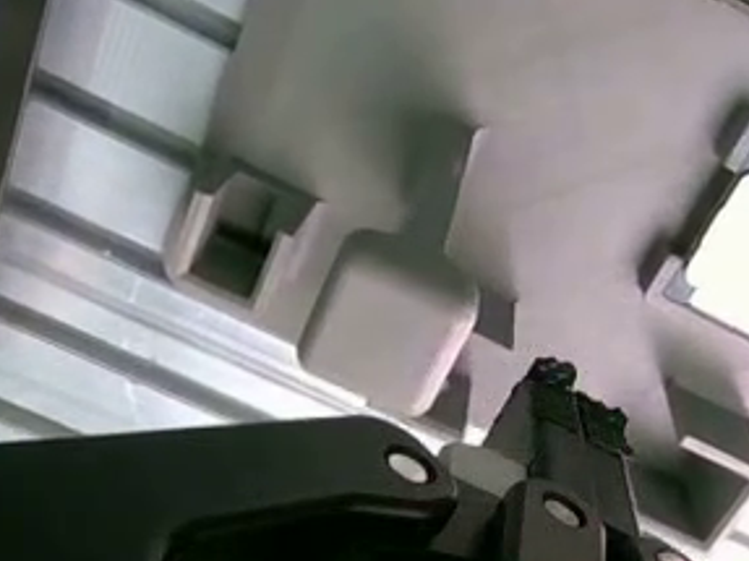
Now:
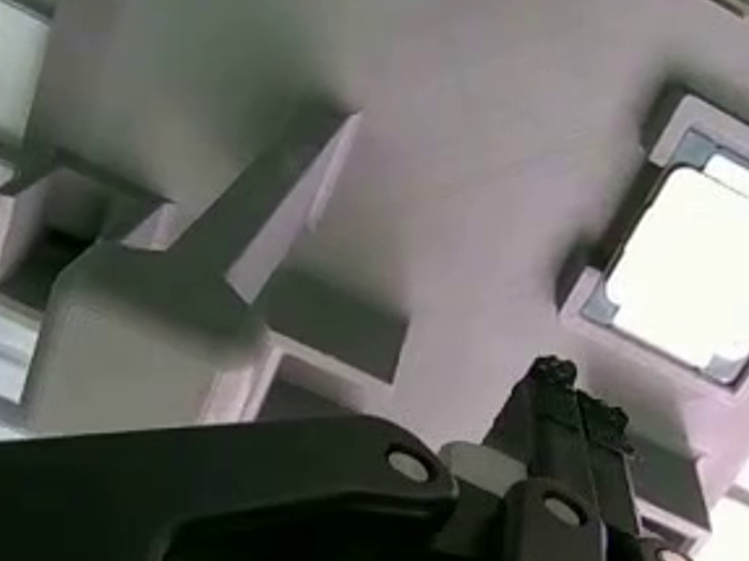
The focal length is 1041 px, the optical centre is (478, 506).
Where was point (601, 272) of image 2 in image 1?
[681, 260]
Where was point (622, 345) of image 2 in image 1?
[696, 321]
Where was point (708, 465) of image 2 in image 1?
out of view
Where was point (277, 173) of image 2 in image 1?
[447, 178]
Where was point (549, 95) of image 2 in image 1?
[641, 114]
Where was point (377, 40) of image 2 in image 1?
[502, 69]
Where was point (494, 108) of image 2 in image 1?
[596, 124]
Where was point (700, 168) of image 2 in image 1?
out of view
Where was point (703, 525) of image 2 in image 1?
out of view
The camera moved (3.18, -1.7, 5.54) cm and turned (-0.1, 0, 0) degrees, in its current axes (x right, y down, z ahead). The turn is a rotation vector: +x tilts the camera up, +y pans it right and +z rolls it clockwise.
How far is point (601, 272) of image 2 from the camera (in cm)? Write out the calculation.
Match in image 1: (681, 260)
Lens distortion: small
With the camera's turn undone = (681, 260) rotated by (0.1, 0, 0) degrees = (681, 258)
Disparity in x = 681 - 601 = 80 px
Pixels from centre = 681 - 478 = 203 px
Depth = (focal length * move right - pixels from centre * move ahead) / disparity = (1041 * 3.18 - 203 * 5.54) / 80 = (3310.38 - 1124.62) / 80 = 2185.76 / 80 = 27.3 cm
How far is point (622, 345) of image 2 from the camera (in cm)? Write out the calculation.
Match in image 1: (696, 321)
Lens distortion: small
With the camera's turn undone = (696, 321) rotated by (0.1, 0, 0) degrees = (696, 319)
Disparity in x = 696 - 622 = 74 px
Pixels from centre = 696 - 478 = 218 px
Depth = (focal length * move right - pixels from centre * move ahead) / disparity = (1041 * 3.18 - 218 * 5.54) / 74 = (3310.38 - 1207.72) / 74 = 2102.66 / 74 = 28.4 cm
